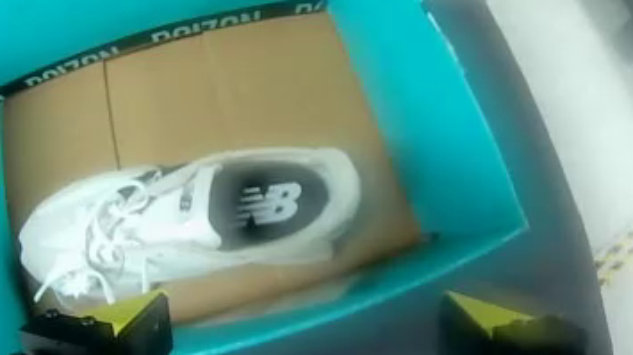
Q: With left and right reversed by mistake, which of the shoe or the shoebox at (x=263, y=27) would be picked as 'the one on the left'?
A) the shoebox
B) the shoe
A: A
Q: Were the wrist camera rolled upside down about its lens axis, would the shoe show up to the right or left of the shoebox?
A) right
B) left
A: A
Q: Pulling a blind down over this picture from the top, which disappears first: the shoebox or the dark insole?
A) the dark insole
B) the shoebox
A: B
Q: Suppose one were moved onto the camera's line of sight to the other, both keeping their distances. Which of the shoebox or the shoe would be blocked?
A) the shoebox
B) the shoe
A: A
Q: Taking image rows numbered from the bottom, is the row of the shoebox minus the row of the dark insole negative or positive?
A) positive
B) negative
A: A
